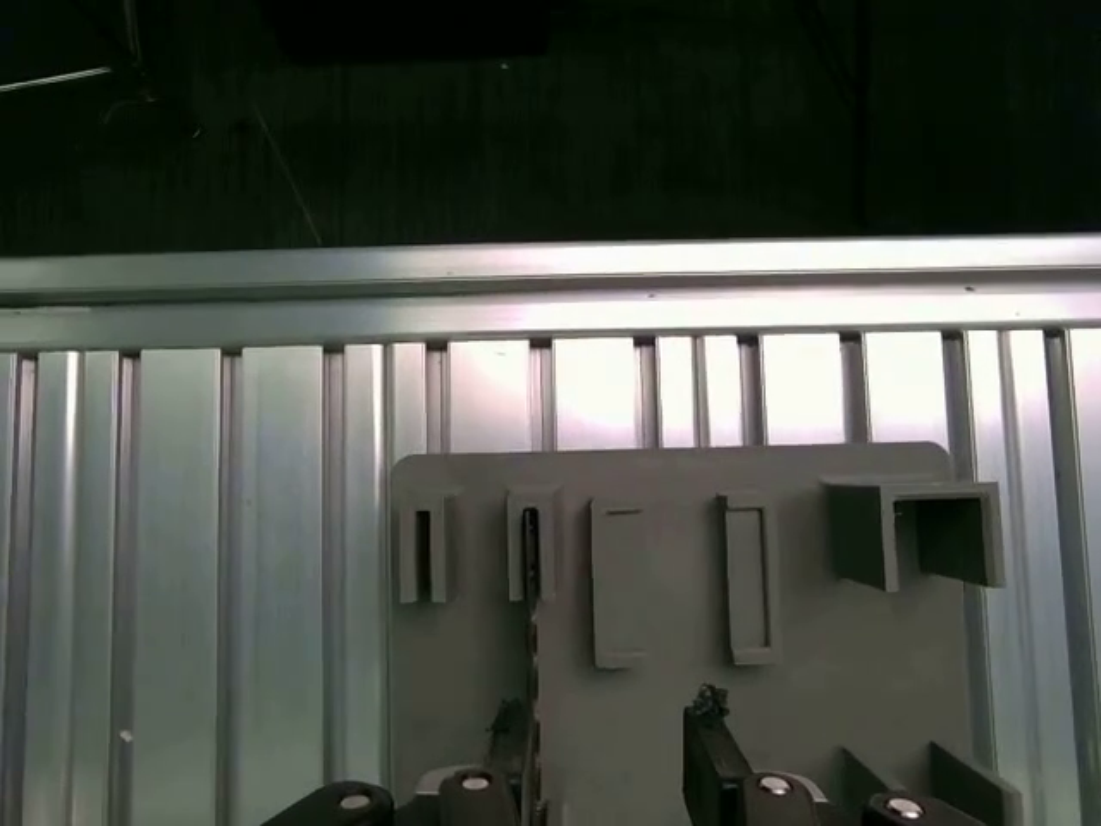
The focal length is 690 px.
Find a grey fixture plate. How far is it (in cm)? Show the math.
Position in the image: (694, 567)
Edge pixels: (391, 644), (964, 630)
Size in the image = sqrt((964 - 391)**2 + (644 - 630)**2) = 573 px
Actual size ~ 20.9 cm
Depth = focal length * actual size / size in the image = 690 * 20.9 / 573 = 25.2 cm
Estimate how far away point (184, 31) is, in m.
1.042
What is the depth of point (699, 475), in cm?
24.8
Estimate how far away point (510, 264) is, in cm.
25.8
